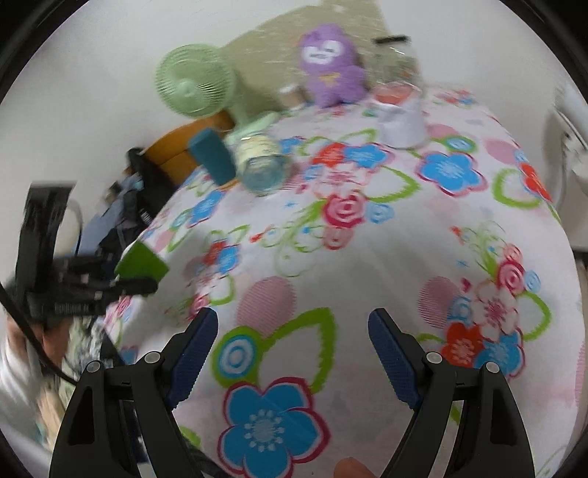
Q: I want to know how far the spot at pixel (206, 328) is from the camera. Reply in plain English.
A: The spot at pixel (206, 328) sits 99 mm from the camera.
Q: closer to camera: the spot at pixel (161, 140) or the spot at pixel (287, 86)? Reply in plain English.
A: From the camera's viewpoint, the closer of the spot at pixel (161, 140) and the spot at pixel (287, 86) is the spot at pixel (287, 86).
Q: Do you think the spot at pixel (369, 389) or the spot at pixel (316, 161) is closer to the camera? Reply in plain English.
A: Of the spot at pixel (369, 389) and the spot at pixel (316, 161), nearest the camera position is the spot at pixel (369, 389).
Q: The spot at pixel (241, 70): how much farther than the spot at pixel (445, 329)? Reply in plain English.
A: The difference in camera distance, the spot at pixel (241, 70) minus the spot at pixel (445, 329), is 387 mm.
Q: How far is it from the spot at pixel (369, 389) over to the spot at pixel (287, 86)? Reply in plain English.
A: Taking depth into account, the spot at pixel (369, 389) and the spot at pixel (287, 86) are 658 mm apart.
